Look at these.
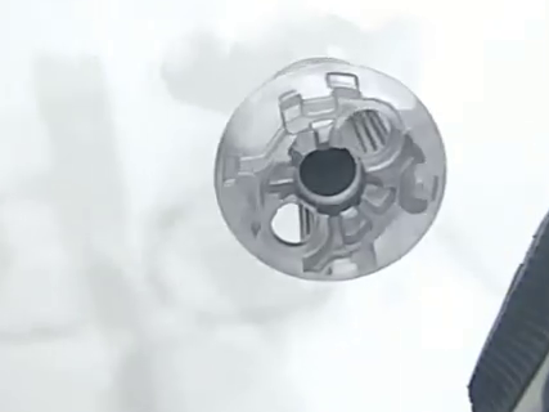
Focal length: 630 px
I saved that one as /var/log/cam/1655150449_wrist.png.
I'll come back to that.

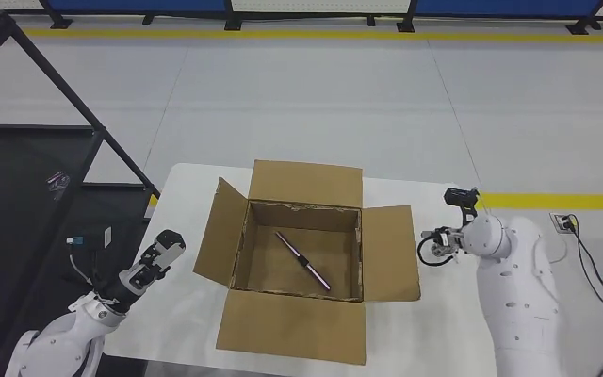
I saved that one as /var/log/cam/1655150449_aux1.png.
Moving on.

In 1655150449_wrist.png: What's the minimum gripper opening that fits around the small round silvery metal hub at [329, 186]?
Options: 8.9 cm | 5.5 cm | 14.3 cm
5.5 cm
